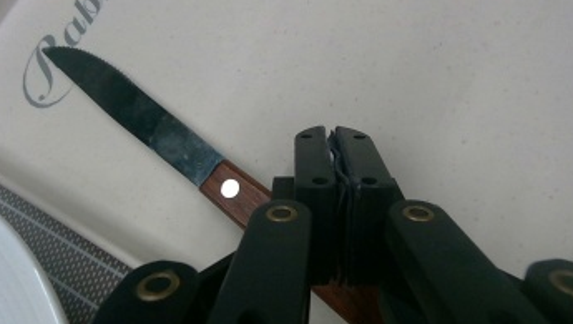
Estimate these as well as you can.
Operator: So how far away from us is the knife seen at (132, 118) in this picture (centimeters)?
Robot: Estimated at 13.7 centimeters.
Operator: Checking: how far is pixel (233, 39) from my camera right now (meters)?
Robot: Close to 0.140 meters.
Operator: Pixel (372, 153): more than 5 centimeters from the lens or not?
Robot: Yep
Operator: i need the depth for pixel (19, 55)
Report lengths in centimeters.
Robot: Pixel (19, 55) sits about 16.7 centimeters away.
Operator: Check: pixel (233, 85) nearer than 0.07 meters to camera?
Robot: Nope
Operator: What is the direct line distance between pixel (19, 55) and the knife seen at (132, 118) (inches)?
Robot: I'd say 2.9 inches.
